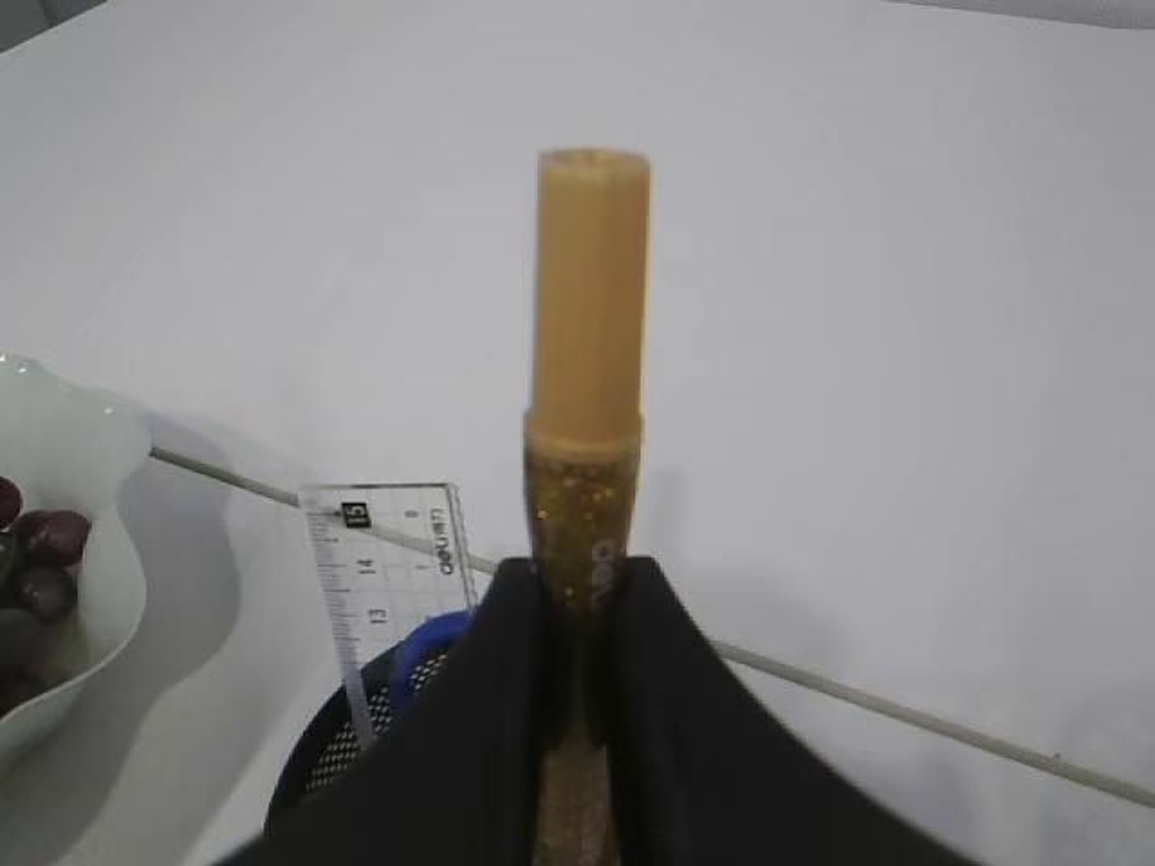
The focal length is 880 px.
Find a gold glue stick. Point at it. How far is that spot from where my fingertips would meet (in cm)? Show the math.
Where the fingertips would meet: pixel (573, 584), depth ≈ 12.1 cm
Gold glue stick: pixel (587, 379), depth ≈ 9.6 cm
Ahead = object depth − fingertip depth = 9.6 − 12.1 = -2.5 cm
Right of the fingertips ≈ 0.2 cm
Down from the fingertips ≈ -2.8 cm
Straight-line distance = √(ahead² + right² + down²) = √((-2.5)² + 0.2² + (-2.8)²) = 3.8 cm
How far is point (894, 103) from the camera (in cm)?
55.3
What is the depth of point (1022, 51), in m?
0.599
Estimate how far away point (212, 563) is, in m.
0.322
